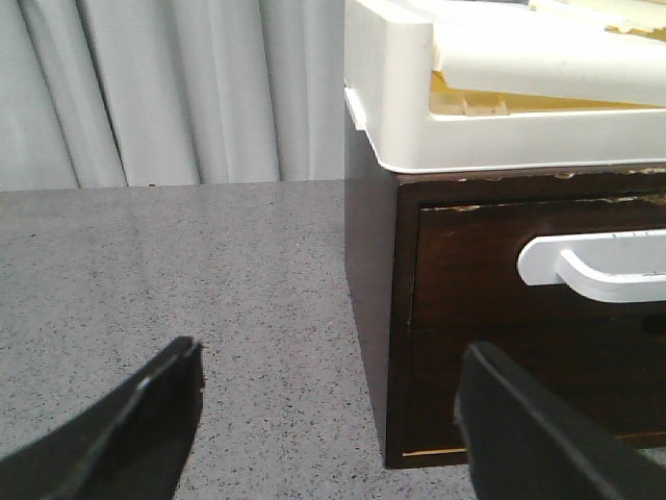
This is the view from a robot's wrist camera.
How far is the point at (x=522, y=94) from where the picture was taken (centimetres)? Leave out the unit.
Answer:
25.4
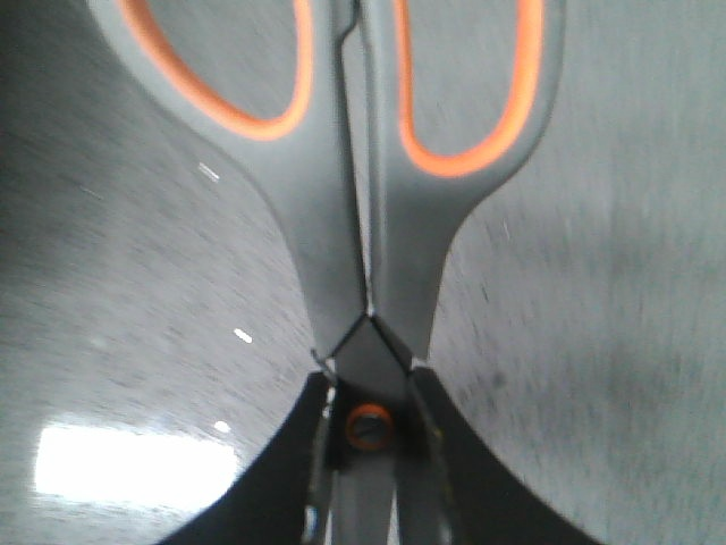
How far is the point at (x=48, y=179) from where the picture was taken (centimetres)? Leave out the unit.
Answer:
30.4
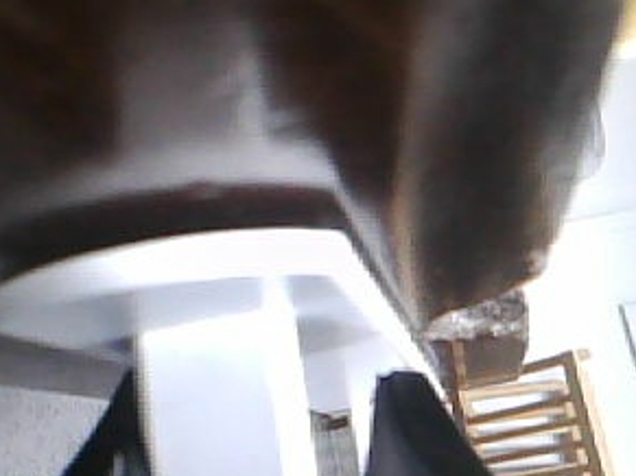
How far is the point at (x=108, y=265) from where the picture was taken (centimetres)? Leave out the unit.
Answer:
8.2
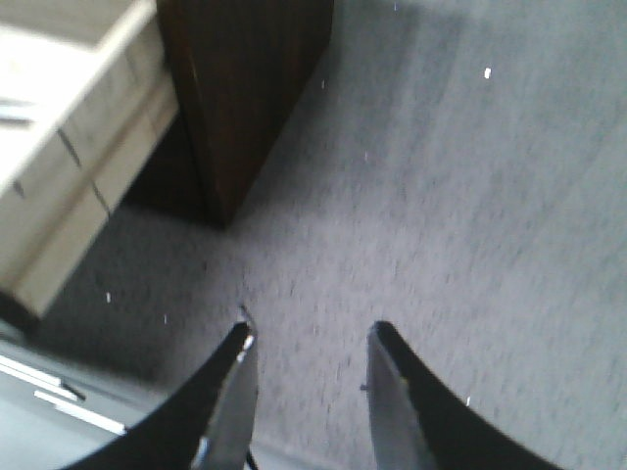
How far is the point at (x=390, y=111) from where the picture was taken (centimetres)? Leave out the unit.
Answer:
42.8
